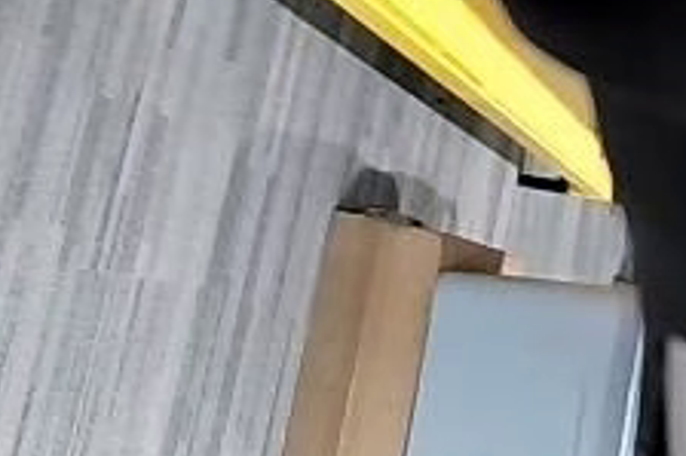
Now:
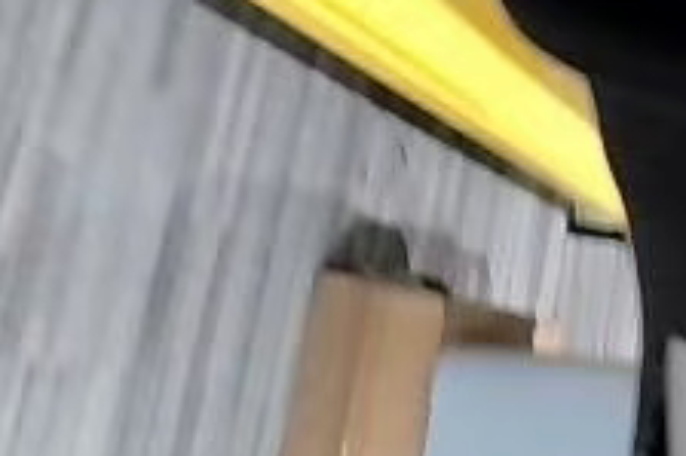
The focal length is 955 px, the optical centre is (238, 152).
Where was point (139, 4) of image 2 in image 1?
out of view
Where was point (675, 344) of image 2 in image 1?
on the gripper
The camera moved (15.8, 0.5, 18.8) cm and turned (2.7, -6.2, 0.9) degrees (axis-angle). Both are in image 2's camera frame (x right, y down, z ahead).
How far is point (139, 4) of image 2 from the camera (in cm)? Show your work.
Same point in image 1: out of view, so can't triangulate
Estimated depth ≈ 73.9 cm
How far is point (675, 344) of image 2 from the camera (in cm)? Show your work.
Same point in image 1: it moves with the camera, so can't triangulate
Estimated depth ≈ 7.3 cm
